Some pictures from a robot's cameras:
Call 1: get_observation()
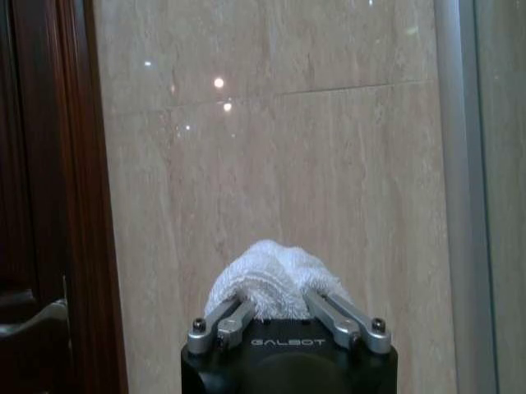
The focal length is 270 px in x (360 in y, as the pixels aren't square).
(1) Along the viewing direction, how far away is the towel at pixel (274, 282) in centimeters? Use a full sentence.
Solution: The towel at pixel (274, 282) has a depth from the camera of 15.7 cm.
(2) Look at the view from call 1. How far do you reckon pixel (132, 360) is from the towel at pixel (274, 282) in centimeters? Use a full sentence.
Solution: Measured in 3D, the distance from pixel (132, 360) to the towel at pixel (274, 282) is 33.2 cm.
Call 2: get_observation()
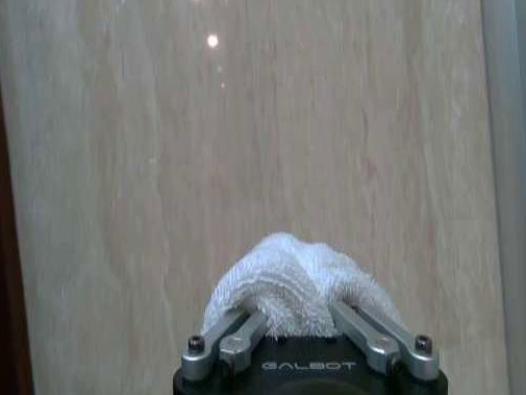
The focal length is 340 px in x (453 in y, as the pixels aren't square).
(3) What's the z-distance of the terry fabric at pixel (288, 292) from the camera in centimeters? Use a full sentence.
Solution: The terry fabric at pixel (288, 292) is at a depth of 15.7 cm.
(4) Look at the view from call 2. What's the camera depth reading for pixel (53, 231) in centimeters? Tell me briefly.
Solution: The distance between the lens and pixel (53, 231) is 33.9 cm.
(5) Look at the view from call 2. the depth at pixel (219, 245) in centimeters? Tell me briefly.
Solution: Along the camera's viewing axis, pixel (219, 245) is 34.5 cm out.
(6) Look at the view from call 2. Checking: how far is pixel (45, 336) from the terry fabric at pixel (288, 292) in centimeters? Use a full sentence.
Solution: A string stretched from pixel (45, 336) to the terry fabric at pixel (288, 292) would measure 29.6 cm.
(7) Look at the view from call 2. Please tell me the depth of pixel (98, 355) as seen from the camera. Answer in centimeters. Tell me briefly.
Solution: The distance between the lens and pixel (98, 355) is 34.3 cm.
